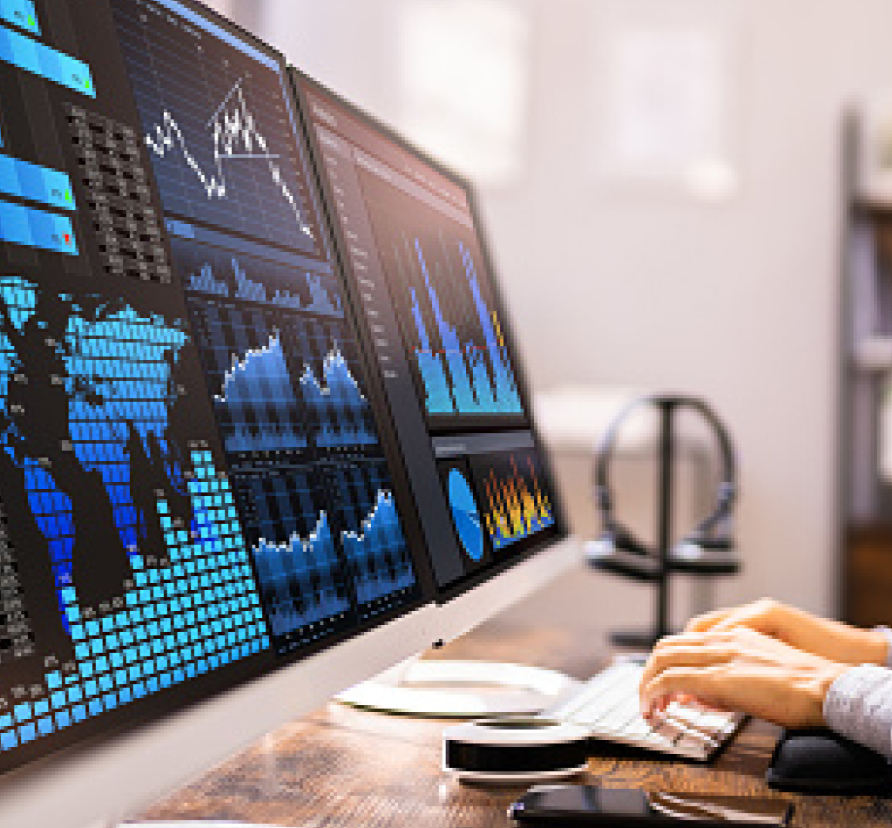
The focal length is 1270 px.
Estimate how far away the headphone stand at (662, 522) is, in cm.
167.9
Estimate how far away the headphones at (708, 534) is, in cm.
164.8
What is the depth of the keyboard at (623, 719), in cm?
94.1
